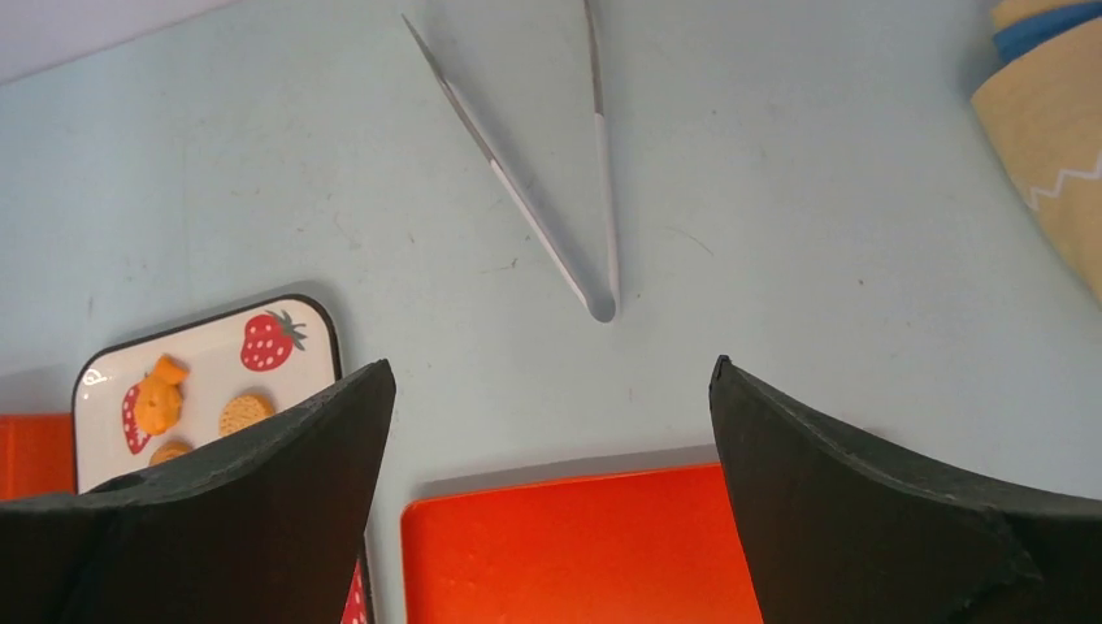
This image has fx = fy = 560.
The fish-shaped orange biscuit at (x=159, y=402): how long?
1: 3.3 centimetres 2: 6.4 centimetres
2
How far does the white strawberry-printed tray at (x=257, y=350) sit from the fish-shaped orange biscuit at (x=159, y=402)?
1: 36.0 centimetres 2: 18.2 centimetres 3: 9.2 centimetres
3
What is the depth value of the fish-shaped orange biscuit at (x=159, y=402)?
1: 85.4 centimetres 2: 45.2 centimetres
2
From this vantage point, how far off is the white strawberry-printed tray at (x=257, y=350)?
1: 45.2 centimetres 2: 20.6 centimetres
1
